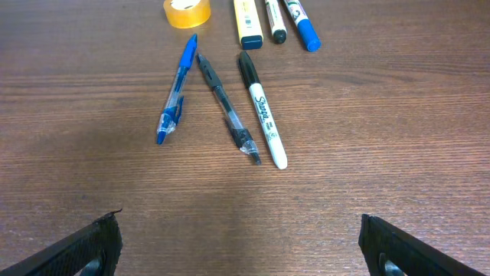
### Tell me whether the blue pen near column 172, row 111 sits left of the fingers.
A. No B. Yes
B. Yes

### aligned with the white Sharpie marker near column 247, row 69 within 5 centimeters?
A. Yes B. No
A. Yes

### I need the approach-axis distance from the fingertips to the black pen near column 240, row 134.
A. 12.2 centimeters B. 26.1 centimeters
A. 12.2 centimeters

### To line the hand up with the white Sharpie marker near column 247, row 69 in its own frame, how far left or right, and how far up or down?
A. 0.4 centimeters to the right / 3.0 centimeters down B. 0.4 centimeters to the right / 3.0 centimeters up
B. 0.4 centimeters to the right / 3.0 centimeters up

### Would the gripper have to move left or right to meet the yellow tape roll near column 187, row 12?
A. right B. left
B. left

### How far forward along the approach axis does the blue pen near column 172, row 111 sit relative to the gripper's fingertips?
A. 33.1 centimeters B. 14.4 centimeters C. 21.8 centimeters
B. 14.4 centimeters

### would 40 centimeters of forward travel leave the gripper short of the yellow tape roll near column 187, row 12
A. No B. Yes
A. No

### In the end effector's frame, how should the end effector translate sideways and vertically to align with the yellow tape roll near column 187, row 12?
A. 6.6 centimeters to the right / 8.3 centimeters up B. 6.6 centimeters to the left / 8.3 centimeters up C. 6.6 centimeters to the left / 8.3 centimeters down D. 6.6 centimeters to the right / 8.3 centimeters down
B. 6.6 centimeters to the left / 8.3 centimeters up

